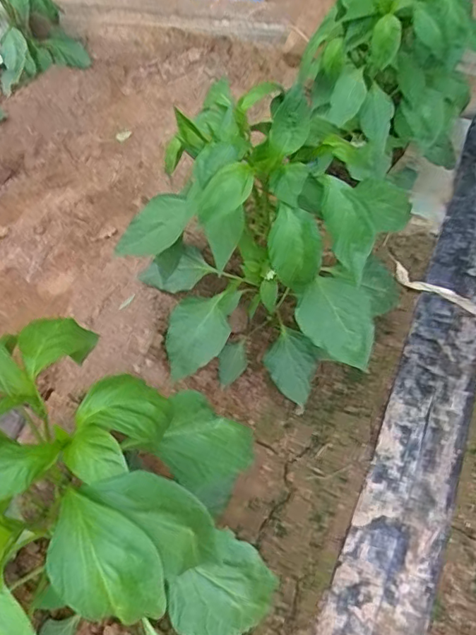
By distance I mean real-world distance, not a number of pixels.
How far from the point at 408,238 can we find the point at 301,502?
22.33 inches

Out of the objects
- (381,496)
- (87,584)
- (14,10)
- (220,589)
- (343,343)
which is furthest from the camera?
(14,10)

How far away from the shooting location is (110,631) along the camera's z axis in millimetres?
619

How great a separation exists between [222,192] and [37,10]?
3.723ft

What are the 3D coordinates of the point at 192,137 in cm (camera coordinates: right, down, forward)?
(-5.4, -21.3, 62.4)

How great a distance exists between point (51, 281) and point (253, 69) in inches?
32.42

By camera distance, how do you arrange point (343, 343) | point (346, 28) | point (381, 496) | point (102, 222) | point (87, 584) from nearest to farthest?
point (87, 584)
point (343, 343)
point (381, 496)
point (346, 28)
point (102, 222)

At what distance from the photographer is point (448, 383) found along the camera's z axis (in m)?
0.824

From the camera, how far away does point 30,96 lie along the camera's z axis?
1.345 m

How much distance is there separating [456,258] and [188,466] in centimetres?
73.1

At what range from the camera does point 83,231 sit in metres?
1.110

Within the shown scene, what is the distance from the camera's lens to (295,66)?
1.260m

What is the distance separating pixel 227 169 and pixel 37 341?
0.265 metres

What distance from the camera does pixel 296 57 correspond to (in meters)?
1.302

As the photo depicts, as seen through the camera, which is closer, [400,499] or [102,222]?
[400,499]

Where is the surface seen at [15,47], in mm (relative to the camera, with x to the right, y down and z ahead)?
(-572, -693, 1352)

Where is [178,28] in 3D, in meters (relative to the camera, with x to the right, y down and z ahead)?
(-0.170, -0.824, 1.504)

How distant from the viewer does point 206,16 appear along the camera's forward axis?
1.509m

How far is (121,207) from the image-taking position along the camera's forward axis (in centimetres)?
114.4

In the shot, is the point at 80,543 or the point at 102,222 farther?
the point at 102,222

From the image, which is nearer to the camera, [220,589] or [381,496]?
[220,589]

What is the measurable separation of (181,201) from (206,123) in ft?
0.339

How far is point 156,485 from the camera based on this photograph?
348 mm
